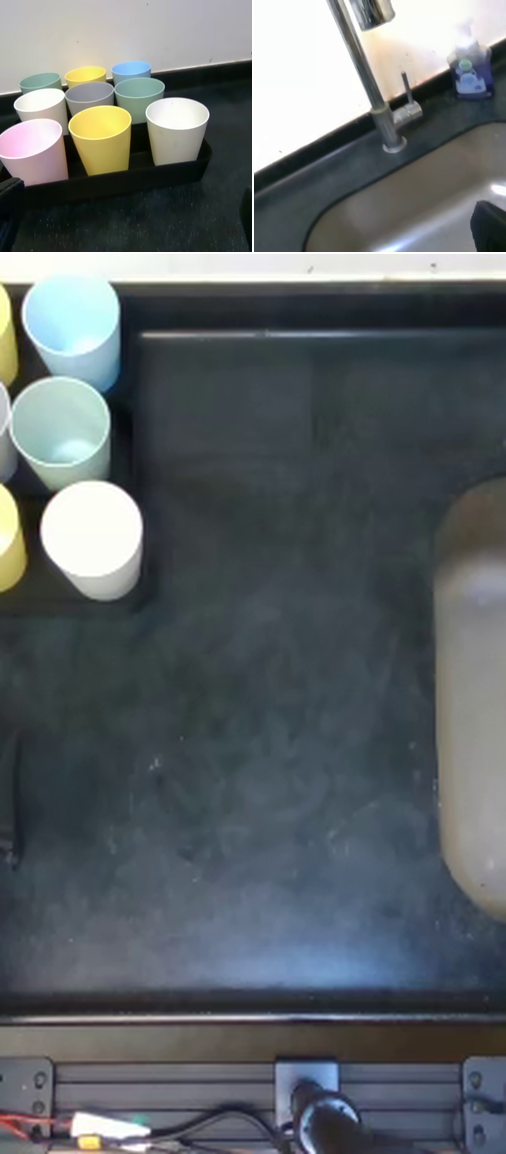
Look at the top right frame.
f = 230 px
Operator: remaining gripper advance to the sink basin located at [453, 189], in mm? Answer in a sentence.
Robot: The along-axis distance from the fingertips to the sink basin located at [453, 189] works out to 177 mm.
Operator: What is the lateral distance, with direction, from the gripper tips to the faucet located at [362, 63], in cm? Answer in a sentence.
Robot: With respect to the gripper tips, the lateral displacement of the faucet located at [362, 63] is 1.5 cm to the left.
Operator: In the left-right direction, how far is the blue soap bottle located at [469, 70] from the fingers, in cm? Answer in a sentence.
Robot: I need to move sideways to line up with the blue soap bottle located at [469, 70], and the move is 14.2 cm to the right.
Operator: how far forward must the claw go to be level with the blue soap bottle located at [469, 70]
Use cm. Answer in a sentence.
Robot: In the pointing direction, the distance still to close between the jaws and the blue soap bottle located at [469, 70] is 27.4 cm.
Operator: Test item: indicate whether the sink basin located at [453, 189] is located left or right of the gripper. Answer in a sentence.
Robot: To reach the sink basin located at [453, 189], the hand has to go right.
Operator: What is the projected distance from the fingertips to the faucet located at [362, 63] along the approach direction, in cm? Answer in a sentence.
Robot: Ignoring sideways offset, the faucet located at [362, 63] is ahead of the fingertips along the tool axis by 22.4 cm.
